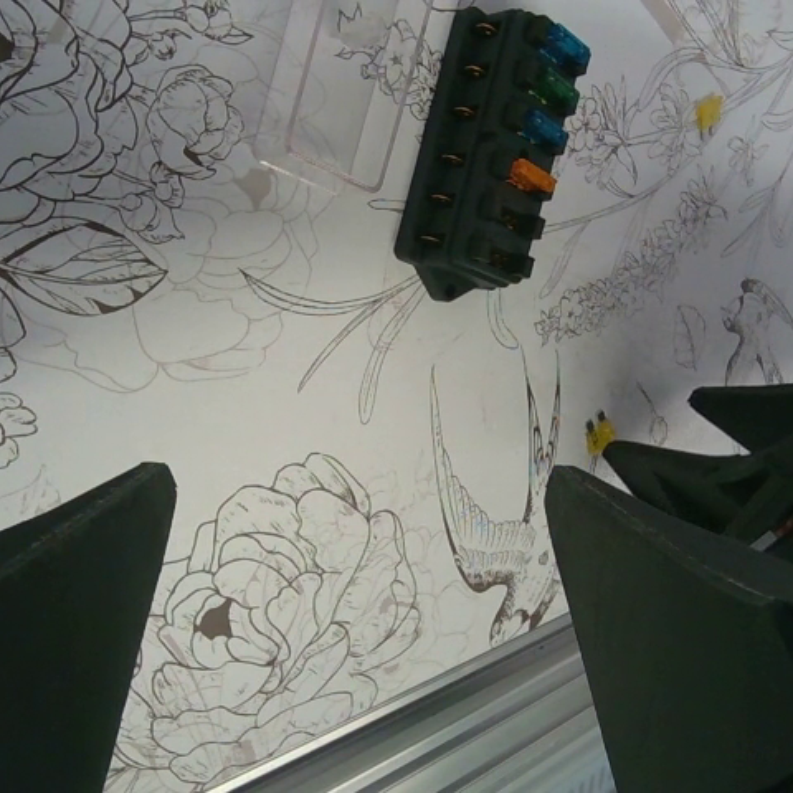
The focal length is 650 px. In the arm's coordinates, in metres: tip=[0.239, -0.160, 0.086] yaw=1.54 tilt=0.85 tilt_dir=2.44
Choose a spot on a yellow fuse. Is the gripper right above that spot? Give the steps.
Yellow fuse: at (711, 108)
Going straight down, the gripper lands at: (203, 403)
Error right in the image ≈ 0.291 m
Error up in the image ≈ 0.121 m
Image right, in the arm's axes = (cos(yaw), sin(yaw)) = (cos(1.54), sin(1.54)) = (0.031, 1.000)
Image up, in the arm's axes = (-sin(yaw), cos(yaw)) = (-1.000, 0.031)
Move = error right * image right + error up * image up = 0.291 * (0.031, 1.000) + 0.121 * (-1.000, 0.031) = (-0.112, 0.295) m
New position = tip + move = (0.239, -0.160) + (-0.112, 0.295) = (0.127, 0.135) m
Length of the move = sqrt((-0.112)^2 + 0.295^2) = 0.316 m
Lined up (within 0.02 m)? 0.316 >= 0.02, so no
